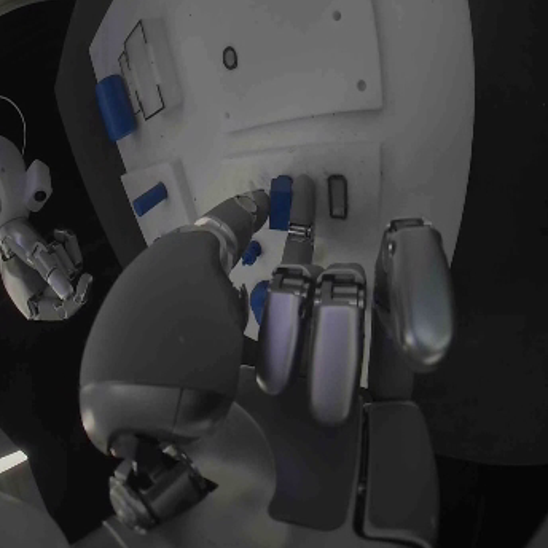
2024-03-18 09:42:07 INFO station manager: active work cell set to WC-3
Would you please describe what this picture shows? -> A grey robotic hand reaches over a white table holding pale boards and several blue pieces, with another robot hand visible at the left.
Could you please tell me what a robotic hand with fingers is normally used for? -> It is normally used for grasping and handling objects.
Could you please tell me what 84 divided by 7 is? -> It is 12.
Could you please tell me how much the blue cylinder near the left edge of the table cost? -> I can't tell its price from the photo.
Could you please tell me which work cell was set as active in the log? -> WC-3
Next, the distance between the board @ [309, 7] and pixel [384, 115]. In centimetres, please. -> ~6.0 cm
